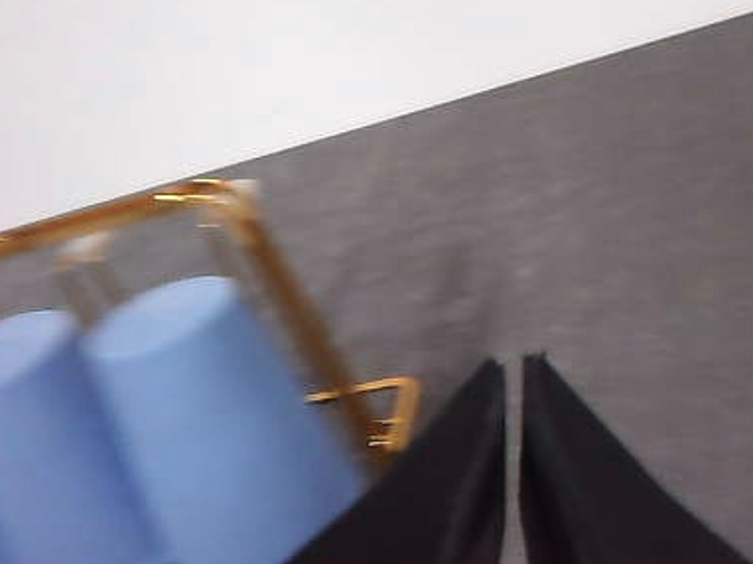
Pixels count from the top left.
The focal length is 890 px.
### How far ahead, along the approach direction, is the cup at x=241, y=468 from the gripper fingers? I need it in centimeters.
16.6 centimeters from the fingertips.

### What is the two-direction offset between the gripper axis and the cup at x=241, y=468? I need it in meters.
You'd move 0.100 meters left and 0.150 meters down.

